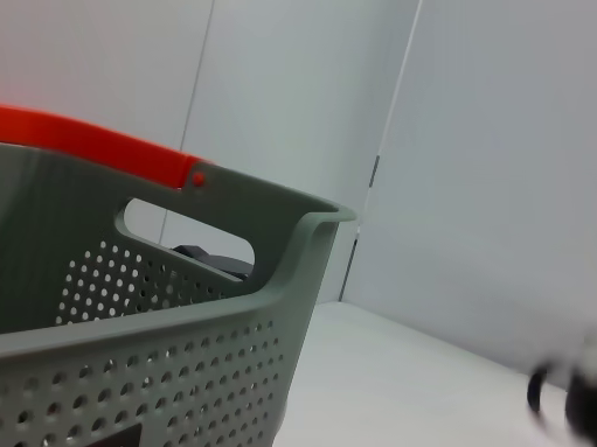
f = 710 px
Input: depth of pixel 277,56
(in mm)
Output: 702 millimeters.
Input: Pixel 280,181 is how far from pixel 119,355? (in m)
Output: Best guess: 0.540 meters.
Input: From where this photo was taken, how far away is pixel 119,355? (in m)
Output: Around 0.237 meters.
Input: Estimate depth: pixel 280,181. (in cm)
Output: The depth is 76.8 centimeters.
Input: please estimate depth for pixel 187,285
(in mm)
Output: Maybe 440 millimeters.
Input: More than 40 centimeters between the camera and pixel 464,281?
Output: Yep.
